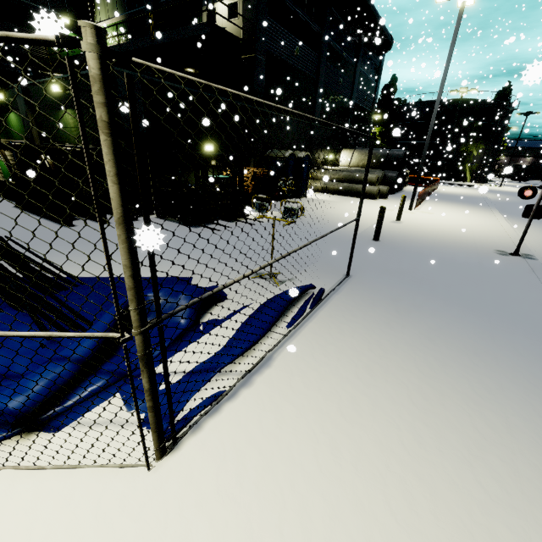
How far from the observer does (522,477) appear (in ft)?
8.10

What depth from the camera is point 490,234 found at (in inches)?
451

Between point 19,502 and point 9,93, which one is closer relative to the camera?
point 19,502

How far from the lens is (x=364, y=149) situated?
25.3 meters

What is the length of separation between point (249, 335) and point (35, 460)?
241 centimetres

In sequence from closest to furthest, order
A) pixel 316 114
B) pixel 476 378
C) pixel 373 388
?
pixel 373 388
pixel 476 378
pixel 316 114

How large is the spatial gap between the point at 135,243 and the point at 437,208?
1954 centimetres

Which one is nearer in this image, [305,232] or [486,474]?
[486,474]

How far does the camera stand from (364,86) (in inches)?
1147

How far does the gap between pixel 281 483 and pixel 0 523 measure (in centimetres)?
209

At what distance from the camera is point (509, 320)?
5.00 metres

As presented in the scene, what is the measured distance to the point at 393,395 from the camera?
324 centimetres

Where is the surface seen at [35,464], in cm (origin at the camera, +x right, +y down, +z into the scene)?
(-203, 167, 234)

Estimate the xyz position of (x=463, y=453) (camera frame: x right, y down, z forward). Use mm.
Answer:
(1880, 1781, 2645)

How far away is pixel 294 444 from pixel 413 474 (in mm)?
1089

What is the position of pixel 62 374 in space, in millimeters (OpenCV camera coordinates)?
(-2254, 1120, 2926)

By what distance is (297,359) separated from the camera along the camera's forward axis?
3.73m

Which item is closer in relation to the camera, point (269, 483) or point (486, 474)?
point (269, 483)

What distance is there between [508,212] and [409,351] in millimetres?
21540

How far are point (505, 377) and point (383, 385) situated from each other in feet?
5.82

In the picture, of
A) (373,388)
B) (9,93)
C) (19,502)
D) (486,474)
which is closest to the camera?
(19,502)

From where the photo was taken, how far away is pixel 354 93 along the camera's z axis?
1055 inches

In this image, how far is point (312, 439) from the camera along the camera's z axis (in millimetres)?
2693
